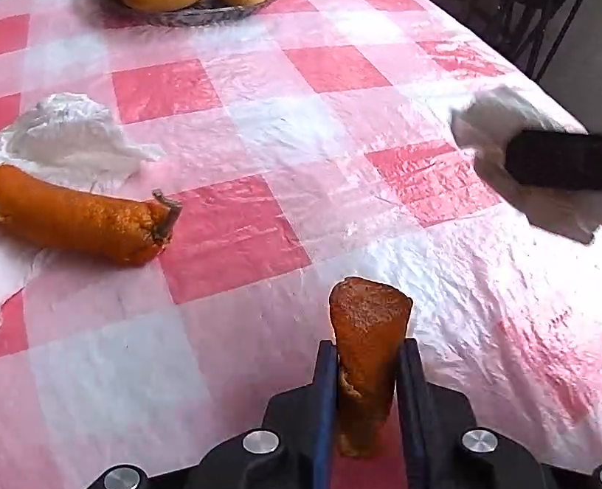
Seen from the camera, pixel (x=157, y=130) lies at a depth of 21.5 centimeters.
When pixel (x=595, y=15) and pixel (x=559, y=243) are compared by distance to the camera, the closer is pixel (x=559, y=243).
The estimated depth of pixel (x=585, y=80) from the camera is 114.7 centimeters.
